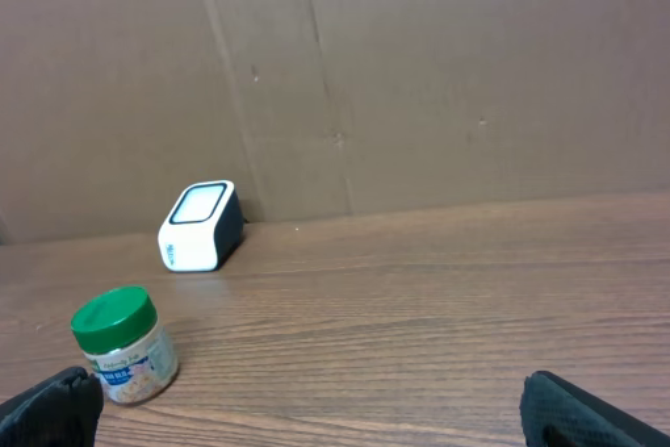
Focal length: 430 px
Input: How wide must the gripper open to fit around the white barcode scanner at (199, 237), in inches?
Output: 4.6 inches
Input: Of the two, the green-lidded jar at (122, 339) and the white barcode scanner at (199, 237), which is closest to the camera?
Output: the green-lidded jar
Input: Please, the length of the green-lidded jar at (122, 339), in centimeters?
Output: 9.9 centimeters
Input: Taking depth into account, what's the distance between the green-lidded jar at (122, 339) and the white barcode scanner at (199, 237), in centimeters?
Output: 22.9 centimeters
